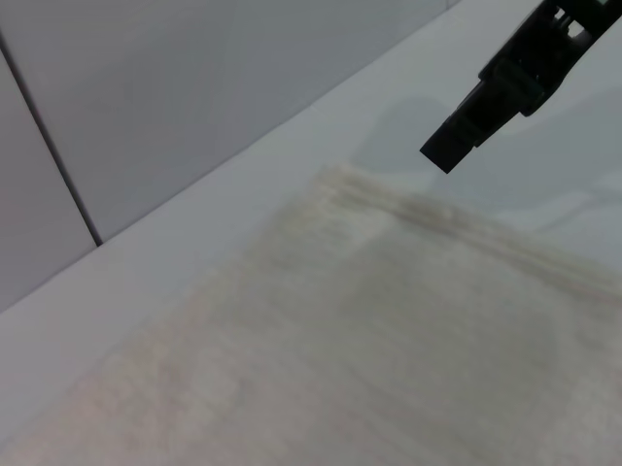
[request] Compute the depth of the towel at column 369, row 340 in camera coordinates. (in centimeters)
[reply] 30.1
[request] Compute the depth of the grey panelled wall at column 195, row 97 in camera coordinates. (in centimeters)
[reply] 39.1
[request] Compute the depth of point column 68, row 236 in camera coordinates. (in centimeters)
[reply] 36.5
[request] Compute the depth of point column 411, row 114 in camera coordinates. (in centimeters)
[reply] 45.4
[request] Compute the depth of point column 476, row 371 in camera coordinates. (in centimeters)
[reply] 27.9
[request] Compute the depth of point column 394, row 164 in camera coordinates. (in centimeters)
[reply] 40.9
